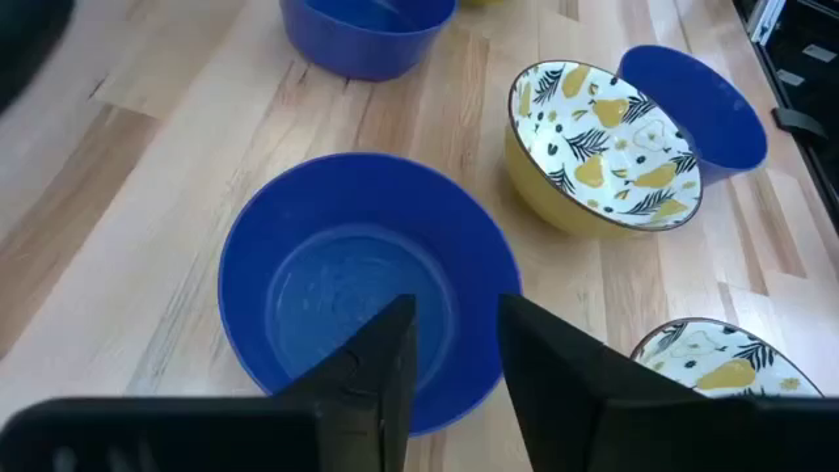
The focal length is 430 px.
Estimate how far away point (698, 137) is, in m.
0.35
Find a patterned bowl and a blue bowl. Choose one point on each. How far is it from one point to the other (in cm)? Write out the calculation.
Patterned bowl: pixel (601, 161), depth ≈ 28.8 cm
Blue bowl: pixel (365, 38), depth ≈ 25.5 cm
Offset in the image plane ≈ 17.1 cm
Depth offset = 28.8 − 25.5 = 3.3 cm
Distance = √(offset in the image plane² + depth offset²) = √(17.1² + 3.3²) = 17.4 cm
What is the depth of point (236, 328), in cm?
16.2
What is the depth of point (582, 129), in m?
0.29
